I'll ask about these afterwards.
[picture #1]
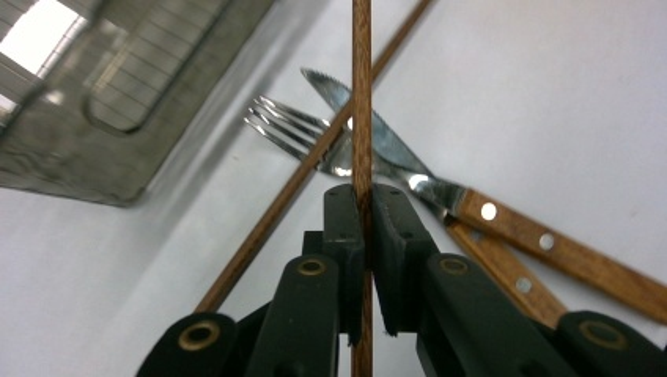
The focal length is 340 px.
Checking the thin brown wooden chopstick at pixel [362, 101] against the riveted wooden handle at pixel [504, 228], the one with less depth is the thin brown wooden chopstick.
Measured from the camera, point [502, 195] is 16.0 cm away.
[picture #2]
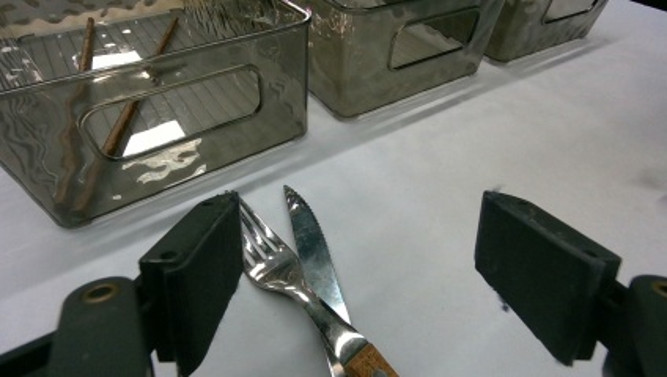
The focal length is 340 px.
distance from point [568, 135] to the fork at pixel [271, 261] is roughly 23.0 cm
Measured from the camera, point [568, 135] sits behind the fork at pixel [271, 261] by 8.2 cm.
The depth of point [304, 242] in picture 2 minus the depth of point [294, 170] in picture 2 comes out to -3.8 cm.
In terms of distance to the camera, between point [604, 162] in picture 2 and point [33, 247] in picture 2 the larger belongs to point [604, 162] in picture 2.
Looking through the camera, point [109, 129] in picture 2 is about 22.4 cm away.
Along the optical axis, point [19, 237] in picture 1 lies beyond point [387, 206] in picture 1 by 8.2 cm.
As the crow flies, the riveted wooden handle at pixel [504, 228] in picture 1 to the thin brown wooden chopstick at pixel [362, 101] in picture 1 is 8.5 cm.
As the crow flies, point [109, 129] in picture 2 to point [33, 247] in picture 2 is 9.0 cm.
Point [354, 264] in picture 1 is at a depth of 7.5 cm.
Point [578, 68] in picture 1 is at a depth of 16.8 cm.
